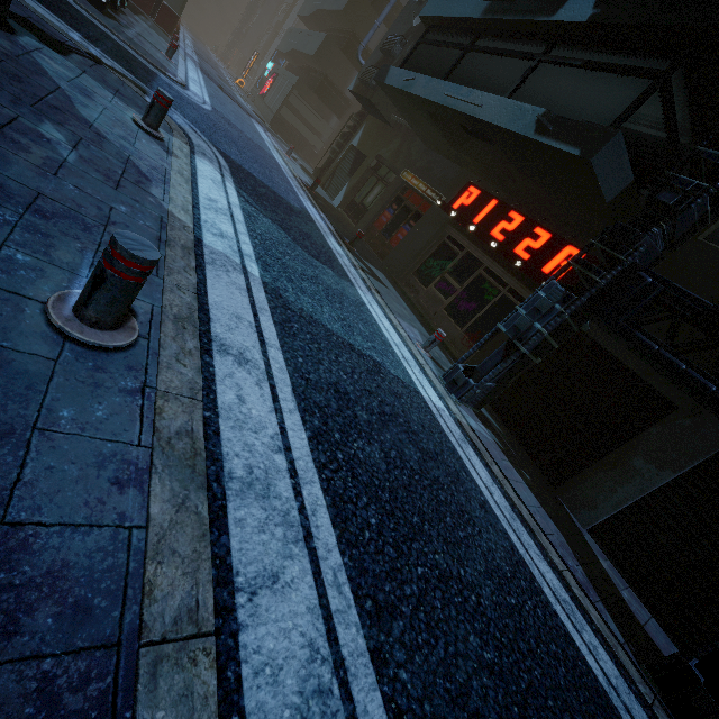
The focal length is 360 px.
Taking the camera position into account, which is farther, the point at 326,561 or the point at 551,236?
the point at 551,236

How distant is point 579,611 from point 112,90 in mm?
9676

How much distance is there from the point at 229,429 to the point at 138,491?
0.73 meters

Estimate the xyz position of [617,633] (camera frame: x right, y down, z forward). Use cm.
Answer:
(296, 314, 412)

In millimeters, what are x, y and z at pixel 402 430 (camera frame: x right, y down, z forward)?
(495, 817, 4117)

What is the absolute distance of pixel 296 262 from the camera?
235 inches

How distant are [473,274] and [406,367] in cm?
560

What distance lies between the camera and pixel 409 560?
260cm

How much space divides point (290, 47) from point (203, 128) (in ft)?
90.1

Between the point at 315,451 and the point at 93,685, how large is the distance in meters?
1.72

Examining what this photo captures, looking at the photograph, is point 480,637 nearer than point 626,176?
Yes

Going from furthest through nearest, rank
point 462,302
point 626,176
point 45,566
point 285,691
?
point 462,302
point 626,176
point 285,691
point 45,566

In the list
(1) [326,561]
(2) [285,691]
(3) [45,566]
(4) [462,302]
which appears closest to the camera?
(3) [45,566]

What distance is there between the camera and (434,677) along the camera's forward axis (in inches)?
79.6

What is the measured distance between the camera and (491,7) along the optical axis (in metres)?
8.30

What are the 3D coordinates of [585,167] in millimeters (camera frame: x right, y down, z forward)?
(3527, -2985, 5602)

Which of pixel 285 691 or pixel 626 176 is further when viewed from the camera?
pixel 626 176

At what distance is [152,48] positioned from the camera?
12.1 meters

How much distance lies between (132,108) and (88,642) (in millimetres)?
7244

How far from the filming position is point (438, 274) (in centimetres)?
1129

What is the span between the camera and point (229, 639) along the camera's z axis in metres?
1.49

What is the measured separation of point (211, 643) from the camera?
55.0 inches

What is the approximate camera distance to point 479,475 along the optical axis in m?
4.79
